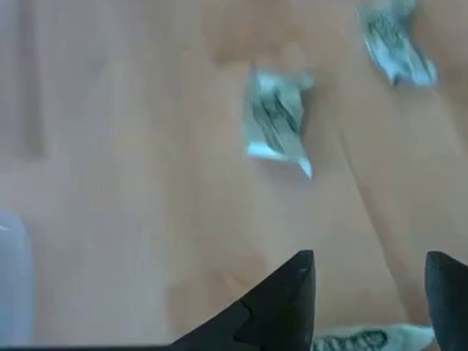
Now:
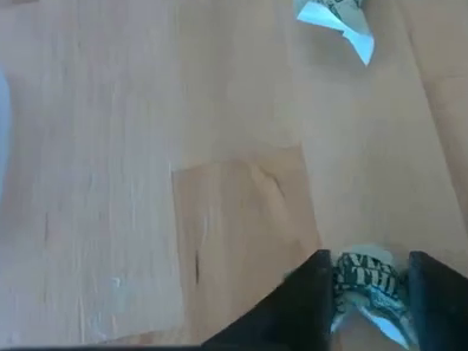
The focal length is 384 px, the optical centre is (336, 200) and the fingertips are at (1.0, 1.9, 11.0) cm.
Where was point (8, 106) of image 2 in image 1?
[28, 247]
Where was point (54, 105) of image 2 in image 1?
[63, 241]
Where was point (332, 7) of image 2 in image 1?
[275, 139]
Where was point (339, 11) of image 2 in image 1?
[281, 141]
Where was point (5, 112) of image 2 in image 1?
[26, 252]
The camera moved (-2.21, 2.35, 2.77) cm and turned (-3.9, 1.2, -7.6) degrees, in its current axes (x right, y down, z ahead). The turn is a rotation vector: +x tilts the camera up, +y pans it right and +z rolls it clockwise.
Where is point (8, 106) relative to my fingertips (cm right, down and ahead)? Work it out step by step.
In image 1: (28, 247)
Lens distortion: small
With the camera's turn undone = (28, 247) rotated by (3.9, -1.2, 7.6) degrees = (13, 179)
Disparity in y = 179 - 106 = 73 px
Pixels from centre = 179 - 200 = -21 px
Depth = (focal length * move down - pixels from centre * move ahead) / disparity = (384 * 2.35 - (-21) * 2.77) / 73 = (902.4 - (-58.17)) / 73 = 960.57 / 73 = 13.2 cm
Right of the camera = (x - centre x) * depth / focal length = (8 - 336) * 13.2 / 384 = -11.3 cm
Down from the camera = (y - centre y) * depth / focal length = (106 - 200) * 13.2 / 384 = -3.2 cm
From the fingertips = (right, down, depth) - fingertips = (-11.3, -3.2, 13.2) - (1.0, 1.9, 11.0) = (-12.3, -5.1, 2.2) cm
Would closing now pinch that exact spot? no
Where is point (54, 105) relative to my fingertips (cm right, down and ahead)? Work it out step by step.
In image 1: (63, 241)
Lens distortion: small
With the camera's turn undone = (63, 241) rotated by (3.9, -1.2, 7.6) degrees = (50, 178)
Disparity in y = 178 - 105 = 73 px
Pixels from centre = 178 - 200 = -22 px
Depth = (focal length * move down - pixels from centre * move ahead) / disparity = (384 * 2.35 - (-22) * 2.77) / 73 = (902.4 - (-60.94)) / 73 = 963.34 / 73 = 13.2 cm
Right of the camera = (x - centre x) * depth / focal length = (54 - 336) * 13.2 / 384 = -9.7 cm
Down from the camera = (y - centre y) * depth / focal length = (105 - 200) * 13.2 / 384 = -3.3 cm
From the fingertips = (right, down, depth) - fingertips = (-9.7, -3.3, 13.2) - (1.0, 1.9, 11.0) = (-10.7, -5.2, 2.2) cm
Would closing now pinch that exact spot? no
